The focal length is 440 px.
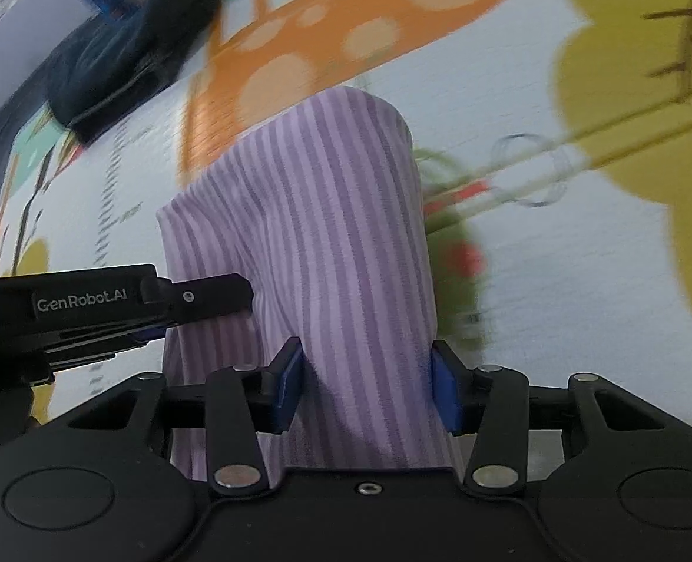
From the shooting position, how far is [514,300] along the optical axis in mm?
218

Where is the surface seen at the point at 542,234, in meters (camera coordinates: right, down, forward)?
(0.107, -0.024, 0.221)

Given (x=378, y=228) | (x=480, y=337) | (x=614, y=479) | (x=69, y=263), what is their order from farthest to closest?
1. (x=69, y=263)
2. (x=480, y=337)
3. (x=378, y=228)
4. (x=614, y=479)

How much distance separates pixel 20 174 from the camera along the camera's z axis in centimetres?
64.9

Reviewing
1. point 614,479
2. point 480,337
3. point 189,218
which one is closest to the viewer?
point 614,479

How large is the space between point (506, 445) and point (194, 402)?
60 mm

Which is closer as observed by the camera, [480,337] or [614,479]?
[614,479]

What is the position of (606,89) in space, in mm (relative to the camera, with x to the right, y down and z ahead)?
(166, -121, 226)

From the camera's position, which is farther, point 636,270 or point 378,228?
point 636,270

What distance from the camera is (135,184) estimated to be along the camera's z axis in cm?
39.8

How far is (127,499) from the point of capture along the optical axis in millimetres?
49

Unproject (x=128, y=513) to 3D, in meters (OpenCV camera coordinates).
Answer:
(-0.029, 0.031, 0.047)

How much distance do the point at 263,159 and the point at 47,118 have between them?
0.798 metres

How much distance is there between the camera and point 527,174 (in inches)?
9.25

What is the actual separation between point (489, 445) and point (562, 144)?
0.224 meters

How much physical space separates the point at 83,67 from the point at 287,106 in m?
0.359

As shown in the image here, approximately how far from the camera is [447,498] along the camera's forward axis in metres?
0.054

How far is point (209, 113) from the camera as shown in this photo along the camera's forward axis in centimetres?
38.2

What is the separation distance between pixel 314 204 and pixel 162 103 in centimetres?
38.5

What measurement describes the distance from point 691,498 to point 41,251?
0.611 m

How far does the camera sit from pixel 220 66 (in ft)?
1.341

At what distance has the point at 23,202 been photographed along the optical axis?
588 mm

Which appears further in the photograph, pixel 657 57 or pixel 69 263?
pixel 69 263
